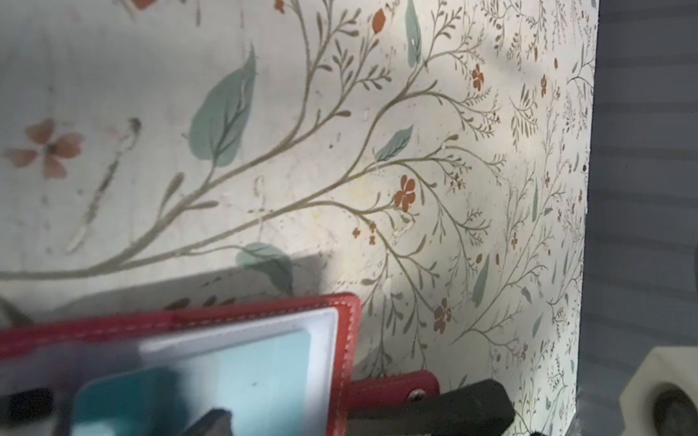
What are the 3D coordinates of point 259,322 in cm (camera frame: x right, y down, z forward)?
(-2.1, 2.4, 12.1)

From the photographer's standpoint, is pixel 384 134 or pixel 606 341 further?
pixel 606 341

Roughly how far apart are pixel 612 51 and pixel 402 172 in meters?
0.491

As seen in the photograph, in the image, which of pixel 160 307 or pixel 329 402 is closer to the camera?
pixel 160 307

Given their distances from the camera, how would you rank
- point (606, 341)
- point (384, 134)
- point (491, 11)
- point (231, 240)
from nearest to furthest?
point (231, 240) < point (384, 134) < point (491, 11) < point (606, 341)

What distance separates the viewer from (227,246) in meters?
0.131

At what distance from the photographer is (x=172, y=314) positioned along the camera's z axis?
0.116 m

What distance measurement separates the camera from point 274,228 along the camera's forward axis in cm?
14.1

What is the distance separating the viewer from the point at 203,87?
119mm

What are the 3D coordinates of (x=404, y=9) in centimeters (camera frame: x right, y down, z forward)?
(2.4, -8.2, 17.6)

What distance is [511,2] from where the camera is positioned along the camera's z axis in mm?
260

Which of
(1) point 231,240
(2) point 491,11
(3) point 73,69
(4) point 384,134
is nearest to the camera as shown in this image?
(3) point 73,69

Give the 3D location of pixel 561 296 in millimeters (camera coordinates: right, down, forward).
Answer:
(231, 80, 440)

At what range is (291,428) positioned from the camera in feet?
0.430

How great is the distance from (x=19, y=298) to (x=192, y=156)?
42mm

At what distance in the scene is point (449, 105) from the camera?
213 mm

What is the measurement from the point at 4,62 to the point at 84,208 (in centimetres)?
2.8

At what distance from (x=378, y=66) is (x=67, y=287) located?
4.56 inches

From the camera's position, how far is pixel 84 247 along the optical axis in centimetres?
10.6

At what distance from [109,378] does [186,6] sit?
3.09 inches

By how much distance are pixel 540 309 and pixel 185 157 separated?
350 millimetres

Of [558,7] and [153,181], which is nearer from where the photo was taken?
[153,181]

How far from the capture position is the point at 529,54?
292 millimetres
